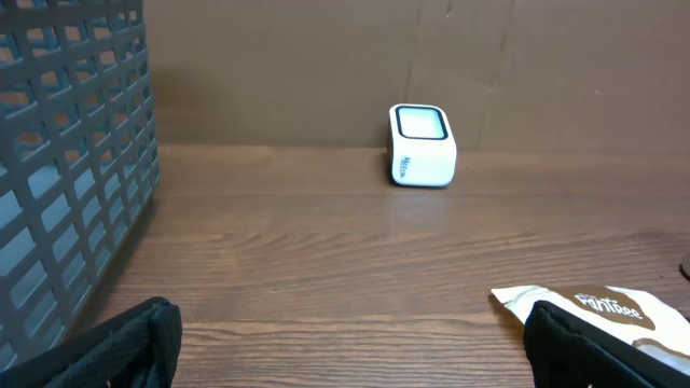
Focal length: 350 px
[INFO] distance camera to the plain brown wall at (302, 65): 55.9 cm
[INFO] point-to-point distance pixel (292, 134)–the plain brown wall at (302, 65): 11.8 cm
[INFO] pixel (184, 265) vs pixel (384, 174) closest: pixel (184, 265)
